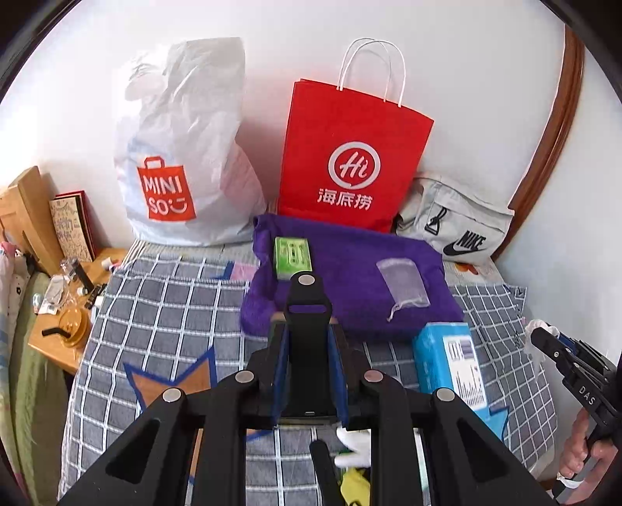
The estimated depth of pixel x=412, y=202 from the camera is 44.9cm.
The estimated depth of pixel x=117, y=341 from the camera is 24.1cm.
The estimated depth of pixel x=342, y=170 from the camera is 35.8cm.
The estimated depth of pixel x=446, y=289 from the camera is 39.0cm.
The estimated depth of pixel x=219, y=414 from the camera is 5.6cm.
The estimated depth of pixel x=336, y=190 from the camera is 38.8cm.
